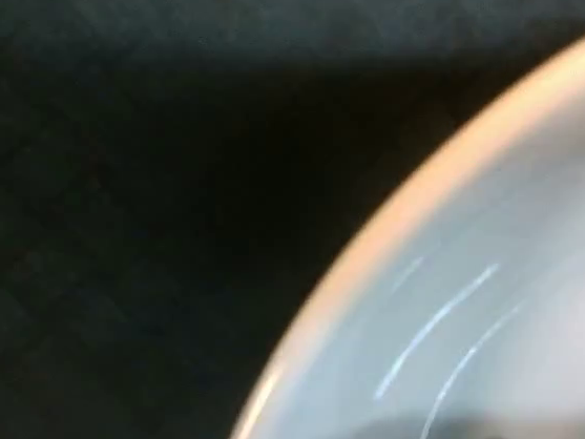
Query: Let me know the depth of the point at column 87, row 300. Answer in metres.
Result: 0.143m
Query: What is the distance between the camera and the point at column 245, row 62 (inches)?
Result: 5.3in
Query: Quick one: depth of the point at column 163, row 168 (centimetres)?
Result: 13.8cm
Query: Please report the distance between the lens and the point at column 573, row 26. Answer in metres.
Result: 0.132m
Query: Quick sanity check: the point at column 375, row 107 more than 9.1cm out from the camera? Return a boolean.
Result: true
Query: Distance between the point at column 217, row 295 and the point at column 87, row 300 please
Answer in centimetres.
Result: 2.0cm
